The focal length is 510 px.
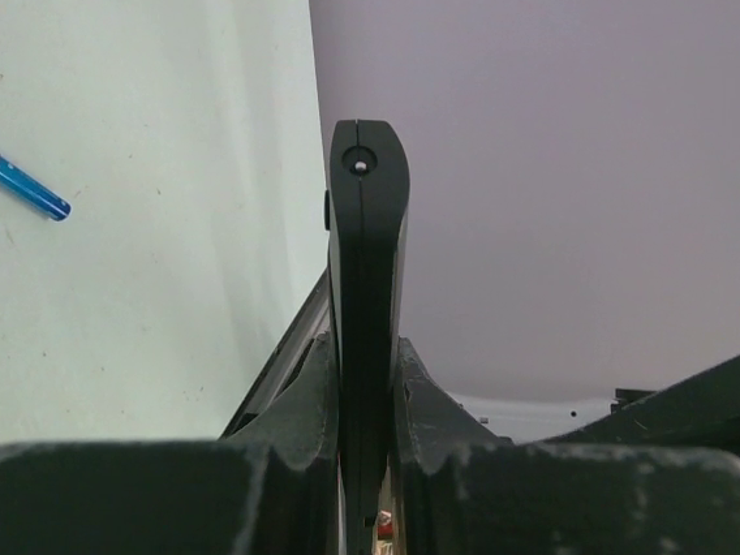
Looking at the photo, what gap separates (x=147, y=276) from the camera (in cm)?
32.1

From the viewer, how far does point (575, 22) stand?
616 millimetres

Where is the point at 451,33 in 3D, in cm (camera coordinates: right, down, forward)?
(10.5, -31.6, 64.9)

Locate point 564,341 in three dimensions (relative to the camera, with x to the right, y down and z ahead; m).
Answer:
(0.318, 0.105, 0.826)

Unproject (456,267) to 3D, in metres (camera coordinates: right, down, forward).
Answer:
(0.136, -0.016, 0.800)

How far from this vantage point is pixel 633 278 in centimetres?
75.3

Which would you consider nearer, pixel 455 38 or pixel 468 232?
pixel 455 38

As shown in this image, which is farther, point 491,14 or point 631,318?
point 631,318

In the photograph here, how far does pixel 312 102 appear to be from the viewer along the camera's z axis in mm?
625

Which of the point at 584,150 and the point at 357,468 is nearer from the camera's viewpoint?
the point at 357,468

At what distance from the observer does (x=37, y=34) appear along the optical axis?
23.0 cm

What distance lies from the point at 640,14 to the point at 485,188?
280 mm

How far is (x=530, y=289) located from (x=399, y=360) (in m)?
0.72

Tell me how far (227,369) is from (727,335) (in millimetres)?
748

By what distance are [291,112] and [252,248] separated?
0.576ft

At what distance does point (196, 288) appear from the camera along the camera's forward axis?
1.242 feet

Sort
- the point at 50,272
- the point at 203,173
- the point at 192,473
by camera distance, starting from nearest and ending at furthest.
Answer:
the point at 192,473 → the point at 50,272 → the point at 203,173

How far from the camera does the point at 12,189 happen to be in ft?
0.70

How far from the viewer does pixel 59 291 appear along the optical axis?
25.0 centimetres

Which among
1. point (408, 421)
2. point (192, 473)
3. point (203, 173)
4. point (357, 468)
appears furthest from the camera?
point (203, 173)

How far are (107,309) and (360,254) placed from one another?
0.25 meters

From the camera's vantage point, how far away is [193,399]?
381mm

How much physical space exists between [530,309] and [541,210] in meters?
0.17
